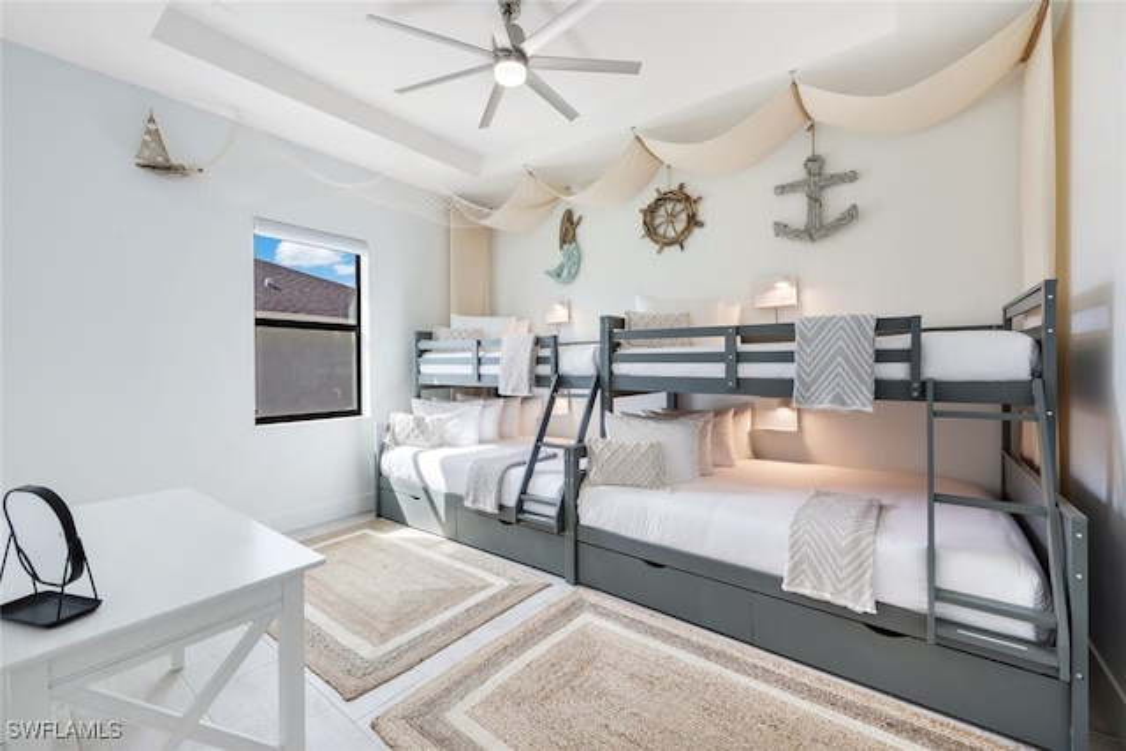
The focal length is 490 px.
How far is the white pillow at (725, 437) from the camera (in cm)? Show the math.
Opposite edges: (720, 409), (725, 467)
Physical size ≈ 35.5 cm
Size in the image = √((725 - 720)² + (467 - 409)²) = 58 px
Depth = focal length × physical size / size in the image = 490 × 35.5 / 58 = 299.9 cm
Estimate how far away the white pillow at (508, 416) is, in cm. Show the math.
Opposite edges: (510, 397), (508, 439)
Physical size ≈ 36.0 cm
Size in the image = √((510 - 508)² + (439 - 397)²) = 42 px
Depth = focal length × physical size / size in the image = 490 × 36.0 / 42 = 420.0 cm
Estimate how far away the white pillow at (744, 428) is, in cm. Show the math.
Opposite edges: (743, 403), (743, 459)
Physical size ≈ 36.8 cm
Size in the image = 459 - 403 = 56 px
Depth = focal length × physical size / size in the image = 490 × 36.8 / 56 = 322.0 cm
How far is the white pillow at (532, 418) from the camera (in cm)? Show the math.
Opposite edges: (532, 396), (530, 436)
Physical size ≈ 36.0 cm
Size in the image = √((532 - 530)² + (436 - 396)²) = 40 px
Depth = focal length × physical size / size in the image = 490 × 36.0 / 40 = 441.0 cm
